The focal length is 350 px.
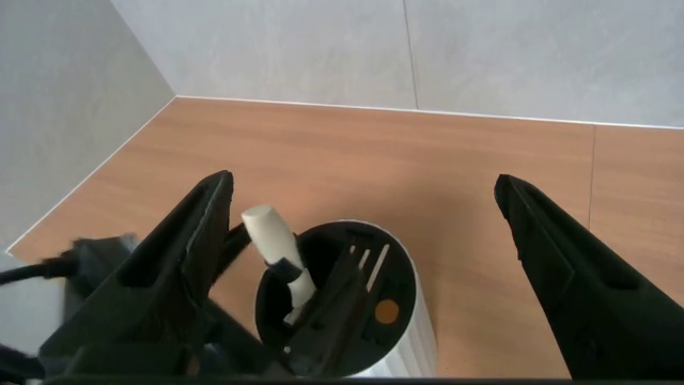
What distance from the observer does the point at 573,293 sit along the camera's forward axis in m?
0.081

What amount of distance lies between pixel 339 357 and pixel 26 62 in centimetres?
95.4

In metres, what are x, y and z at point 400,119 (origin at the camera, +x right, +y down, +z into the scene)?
(0.127, -0.154, 0.729)

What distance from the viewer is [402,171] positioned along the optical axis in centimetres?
62.7

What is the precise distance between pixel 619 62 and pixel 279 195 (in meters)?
0.581

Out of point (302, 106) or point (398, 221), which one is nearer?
point (398, 221)

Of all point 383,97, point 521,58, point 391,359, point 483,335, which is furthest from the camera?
point 383,97

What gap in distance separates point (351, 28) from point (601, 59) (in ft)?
1.301

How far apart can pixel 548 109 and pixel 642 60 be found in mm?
133

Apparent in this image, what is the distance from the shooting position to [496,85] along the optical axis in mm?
592

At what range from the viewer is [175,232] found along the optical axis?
8.8 centimetres

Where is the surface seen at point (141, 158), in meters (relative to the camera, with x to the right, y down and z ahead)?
(-0.535, -0.092, 0.939)

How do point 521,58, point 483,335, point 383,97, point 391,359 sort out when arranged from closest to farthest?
point 391,359
point 483,335
point 521,58
point 383,97

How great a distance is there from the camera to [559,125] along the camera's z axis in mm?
593

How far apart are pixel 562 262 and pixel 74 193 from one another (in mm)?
1088

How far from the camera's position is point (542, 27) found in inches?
19.51

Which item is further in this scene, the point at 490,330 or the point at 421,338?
the point at 490,330

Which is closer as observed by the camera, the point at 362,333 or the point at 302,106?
the point at 362,333

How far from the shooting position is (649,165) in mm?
502

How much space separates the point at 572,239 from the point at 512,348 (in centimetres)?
37.8

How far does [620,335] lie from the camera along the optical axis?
6.8 centimetres

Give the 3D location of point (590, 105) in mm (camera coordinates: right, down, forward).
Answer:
(402, -140, 551)

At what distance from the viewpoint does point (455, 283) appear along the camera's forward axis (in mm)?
465
